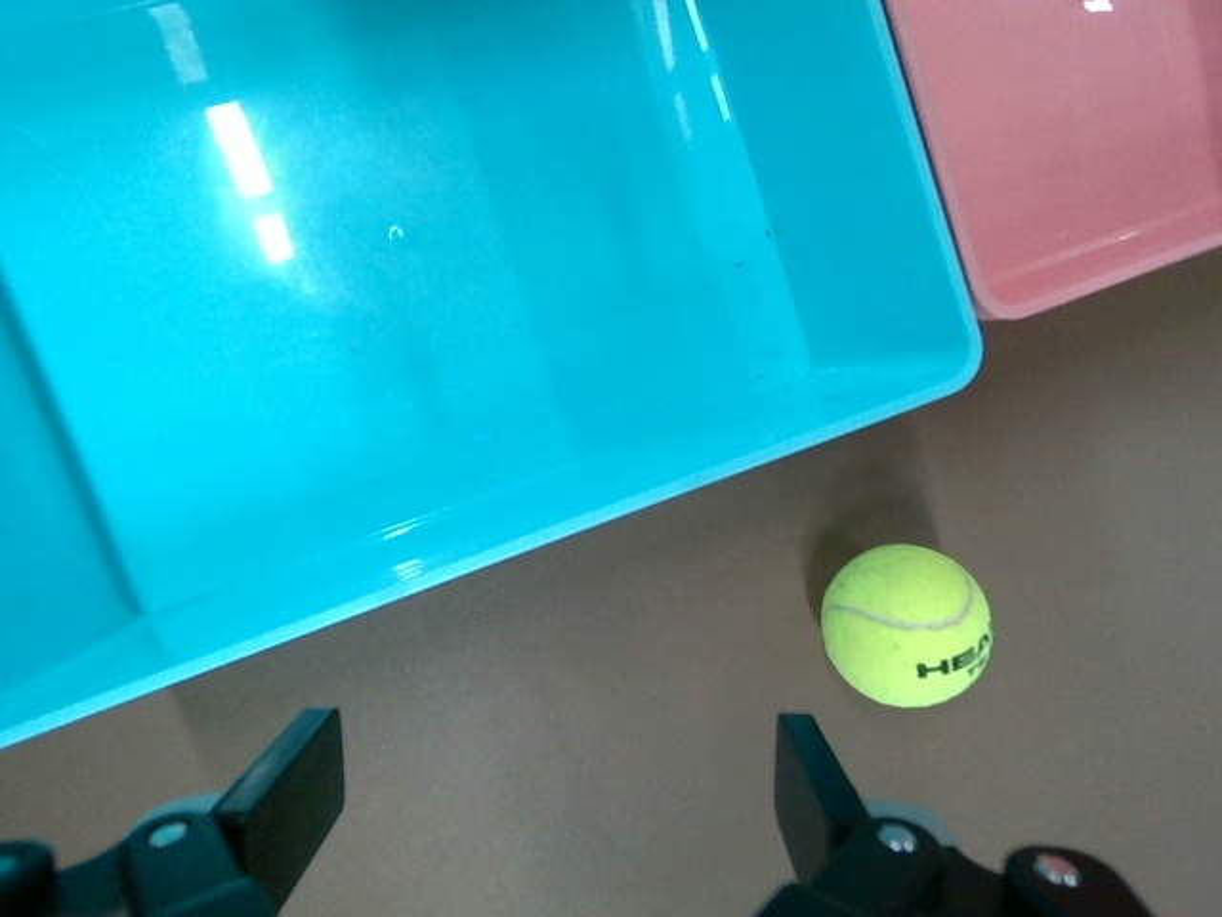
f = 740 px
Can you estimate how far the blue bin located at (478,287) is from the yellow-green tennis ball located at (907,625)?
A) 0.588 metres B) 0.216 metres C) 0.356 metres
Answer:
B) 0.216 metres
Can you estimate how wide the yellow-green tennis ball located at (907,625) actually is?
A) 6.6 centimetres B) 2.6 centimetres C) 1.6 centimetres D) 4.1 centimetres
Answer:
A) 6.6 centimetres
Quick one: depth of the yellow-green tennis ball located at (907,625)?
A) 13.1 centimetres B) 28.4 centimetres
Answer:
B) 28.4 centimetres
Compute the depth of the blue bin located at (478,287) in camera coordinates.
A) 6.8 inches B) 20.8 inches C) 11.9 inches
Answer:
C) 11.9 inches
